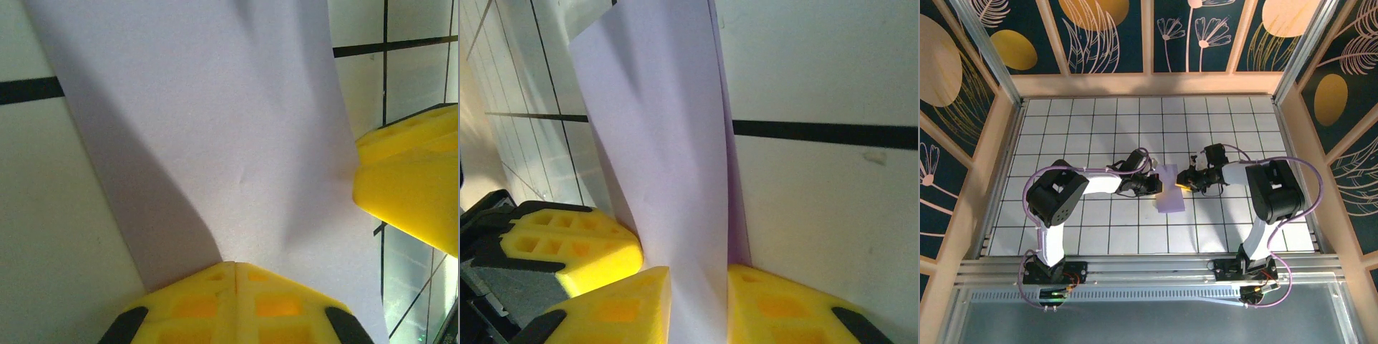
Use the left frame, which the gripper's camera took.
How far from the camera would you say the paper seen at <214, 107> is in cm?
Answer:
8.2 centimeters.
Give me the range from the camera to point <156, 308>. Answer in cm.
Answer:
6.4 centimeters.
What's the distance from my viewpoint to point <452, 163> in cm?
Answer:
8.1 centimeters.
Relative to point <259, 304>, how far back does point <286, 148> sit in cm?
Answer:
3.4 centimeters.
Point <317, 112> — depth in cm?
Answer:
11.3 centimeters.
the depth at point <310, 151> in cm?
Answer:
11.4 centimeters.
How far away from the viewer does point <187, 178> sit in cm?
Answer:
8.0 centimeters.
